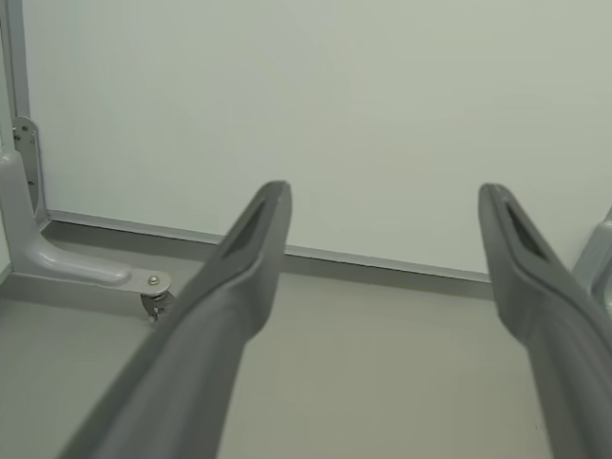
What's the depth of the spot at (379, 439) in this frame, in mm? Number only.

656

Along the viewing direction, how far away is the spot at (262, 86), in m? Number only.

0.666

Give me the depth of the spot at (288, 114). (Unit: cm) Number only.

68.9

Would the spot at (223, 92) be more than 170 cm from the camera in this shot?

No

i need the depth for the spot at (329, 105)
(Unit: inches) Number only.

26.7

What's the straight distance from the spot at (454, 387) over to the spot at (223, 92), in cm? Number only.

56.9

